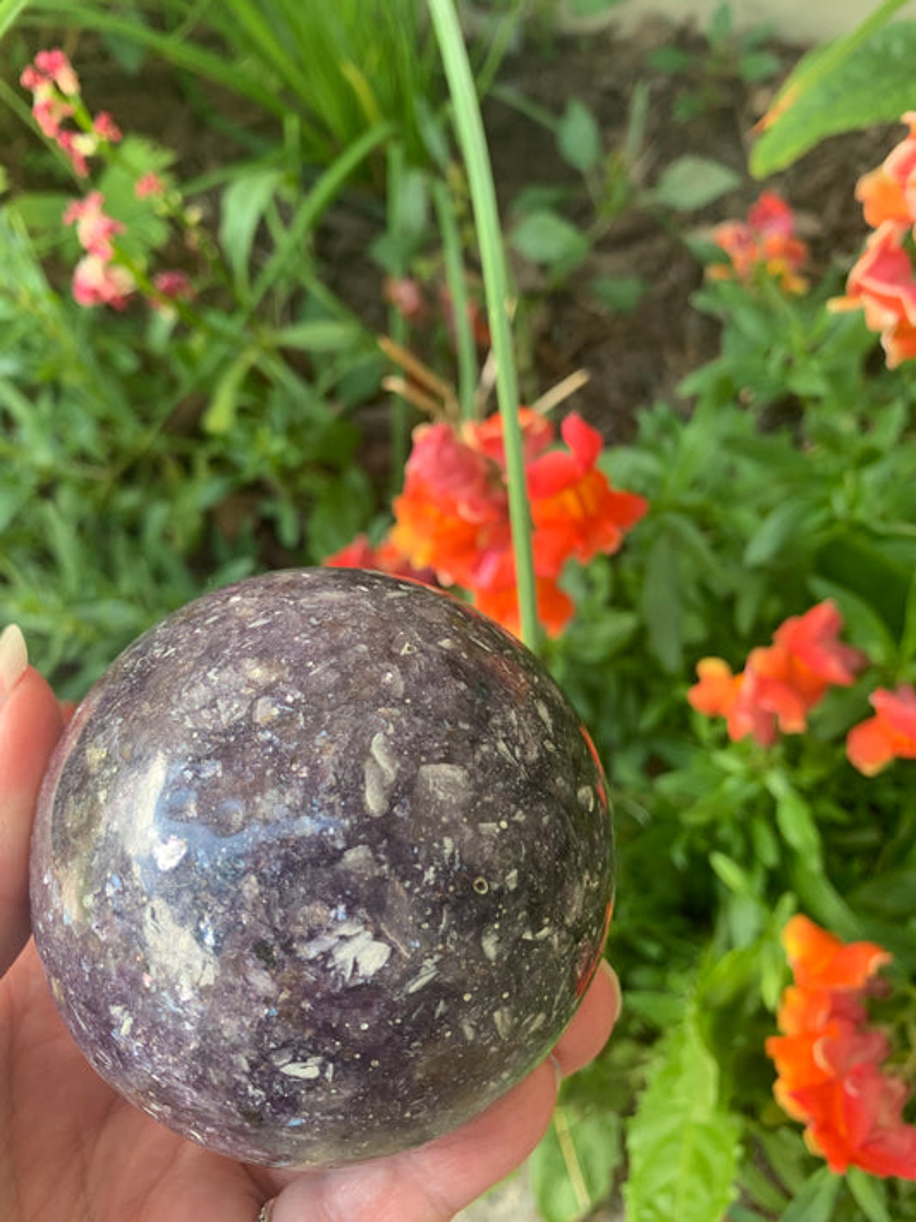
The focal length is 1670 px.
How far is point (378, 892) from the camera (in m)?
0.299
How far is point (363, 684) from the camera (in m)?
0.308
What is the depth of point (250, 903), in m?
0.297
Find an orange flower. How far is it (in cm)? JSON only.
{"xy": [480, 511], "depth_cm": 39.5}
